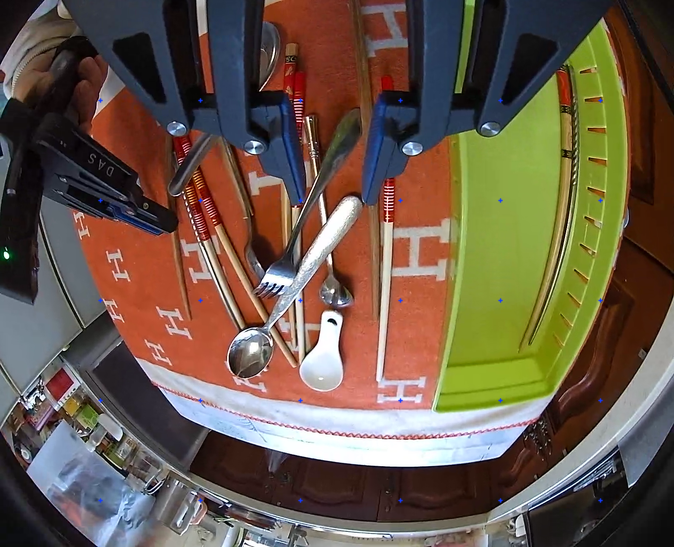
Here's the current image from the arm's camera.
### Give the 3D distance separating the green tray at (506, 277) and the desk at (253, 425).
The vector from the green tray at (506, 277) to the desk at (253, 425) has a length of 406 mm.

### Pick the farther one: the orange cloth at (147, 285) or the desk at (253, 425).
Depth comparison of the orange cloth at (147, 285) and the desk at (253, 425): the farther is the desk.

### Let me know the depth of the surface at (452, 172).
The range from the camera to the surface at (452, 172) is 133 mm.

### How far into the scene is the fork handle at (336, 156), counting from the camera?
From the lens, the fork handle at (336, 156) is about 144 mm away.

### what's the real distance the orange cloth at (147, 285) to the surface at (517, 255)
The vector from the orange cloth at (147, 285) to the surface at (517, 255) has a length of 360 mm.

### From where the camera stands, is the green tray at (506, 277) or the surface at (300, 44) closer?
The nearer to the camera, of the green tray at (506, 277) and the surface at (300, 44), is the surface at (300, 44).

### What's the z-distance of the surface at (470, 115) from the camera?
From the lens, the surface at (470, 115) is about 65 mm away.

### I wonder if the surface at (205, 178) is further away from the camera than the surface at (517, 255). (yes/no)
Yes.

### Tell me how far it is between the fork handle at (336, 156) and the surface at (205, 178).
The distance from the fork handle at (336, 156) to the surface at (205, 178) is 103 mm.

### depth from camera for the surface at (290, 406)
Relative to the camera, the surface at (290, 406) sits at a depth of 276 mm.

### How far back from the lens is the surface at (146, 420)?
By my estimate, the surface at (146, 420) is 552 mm from the camera.

